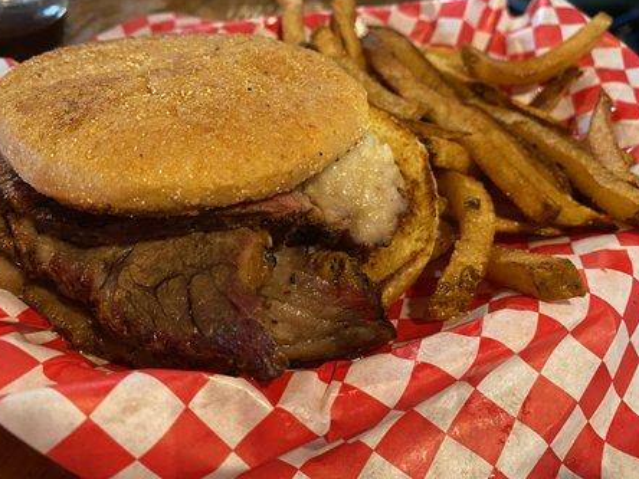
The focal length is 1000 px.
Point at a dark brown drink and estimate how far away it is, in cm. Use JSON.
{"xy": [5, 22], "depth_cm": 40.1}
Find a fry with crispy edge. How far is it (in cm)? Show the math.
Location: (482, 135)
Endpoints: (367, 38), (595, 225)
Span in the image = sqrt((595 - 367)^2 + (225 - 38)^2) = 295 px
Real span ≈ 10.3 cm
Distance from the camera = focal length * real span / span in the image = 1000 * 10.3 / 295 = 34.9 cm
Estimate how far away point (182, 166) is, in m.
0.281
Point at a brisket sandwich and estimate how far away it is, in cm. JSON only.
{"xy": [186, 203], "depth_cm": 28.3}
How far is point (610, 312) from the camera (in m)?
0.310
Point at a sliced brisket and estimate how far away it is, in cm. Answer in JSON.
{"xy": [179, 292], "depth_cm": 28.0}
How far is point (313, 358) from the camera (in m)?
0.294
